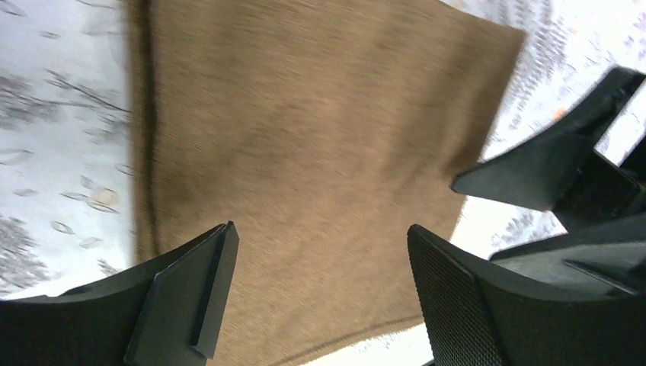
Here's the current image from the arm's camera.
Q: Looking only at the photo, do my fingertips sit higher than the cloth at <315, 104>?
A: no
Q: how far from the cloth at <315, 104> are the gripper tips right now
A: 6.6 centimetres
